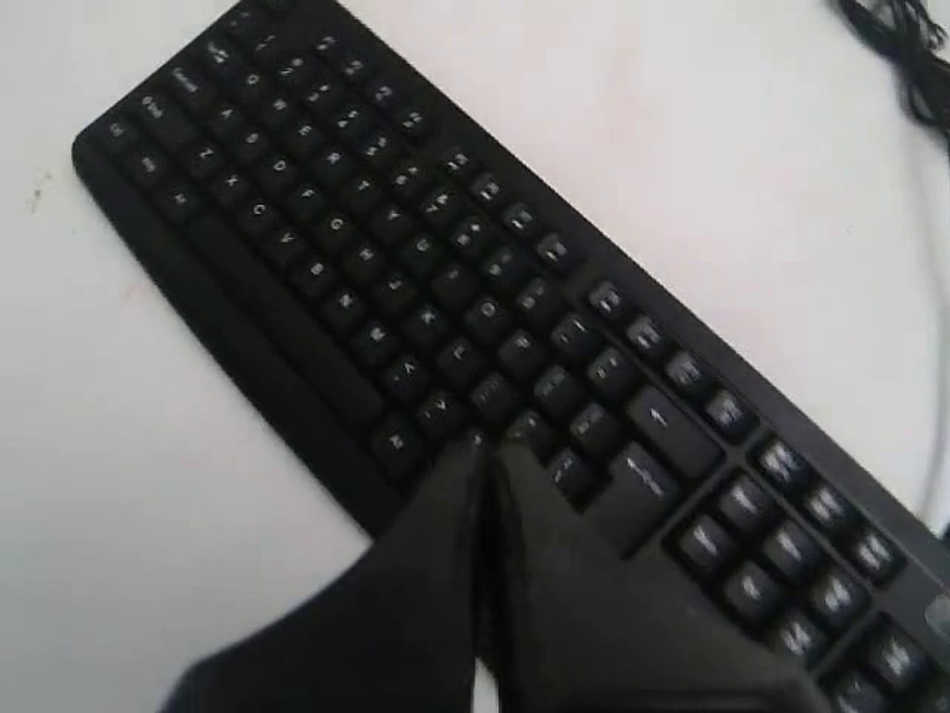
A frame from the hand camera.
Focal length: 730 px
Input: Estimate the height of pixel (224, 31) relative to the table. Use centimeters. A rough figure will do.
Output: 2
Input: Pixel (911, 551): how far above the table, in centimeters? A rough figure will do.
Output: 2
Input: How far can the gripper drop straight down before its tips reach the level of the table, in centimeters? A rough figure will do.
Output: 16
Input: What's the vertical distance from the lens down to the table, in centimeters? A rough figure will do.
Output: 29
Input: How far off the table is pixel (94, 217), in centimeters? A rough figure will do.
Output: 0
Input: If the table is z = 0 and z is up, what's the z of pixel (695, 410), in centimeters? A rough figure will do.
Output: 2
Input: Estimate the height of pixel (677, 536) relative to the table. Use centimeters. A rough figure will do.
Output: 2
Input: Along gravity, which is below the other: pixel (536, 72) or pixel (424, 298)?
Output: pixel (536, 72)
